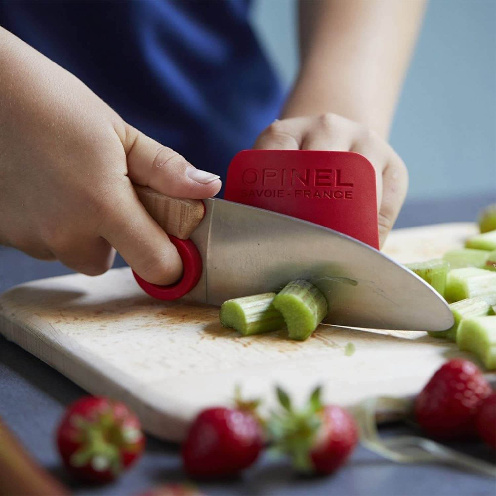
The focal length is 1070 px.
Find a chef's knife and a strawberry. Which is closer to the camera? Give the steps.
Chef's knife: at (288, 258), depth: about 44.9 cm
Strawberry: at (313, 434), depth: about 32.8 cm
Depths: 32.8 < 44.9
Closer to the camera: strawberry
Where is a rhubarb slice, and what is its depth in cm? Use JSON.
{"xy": [251, 314], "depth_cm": 43.2}
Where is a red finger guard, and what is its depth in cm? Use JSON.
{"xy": [309, 188], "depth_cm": 45.0}
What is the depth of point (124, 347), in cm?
41.7
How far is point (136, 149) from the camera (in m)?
0.46
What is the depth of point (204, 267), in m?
0.47
